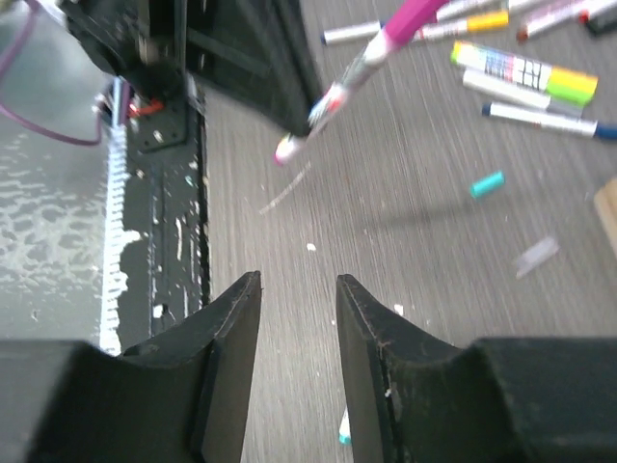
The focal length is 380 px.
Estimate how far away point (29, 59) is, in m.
0.612
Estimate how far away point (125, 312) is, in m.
0.424
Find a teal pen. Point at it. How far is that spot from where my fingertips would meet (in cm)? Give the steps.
Where the fingertips would meet: at (297, 281), depth: about 14.9 cm
Teal pen: at (492, 182), depth: about 35.5 cm
Ahead = object depth - fingertip depth = 35.5 - 14.9 = 20.6 cm
Right of the fingertips: about 18.0 cm
Down from the fingertips: about -6.8 cm
Distance = sqrt(ahead^2 + right^2 + down^2) = sqrt(20.6^2 + 18.0^2 + (-6.8)^2) = 28.2 cm
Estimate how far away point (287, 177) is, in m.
0.425
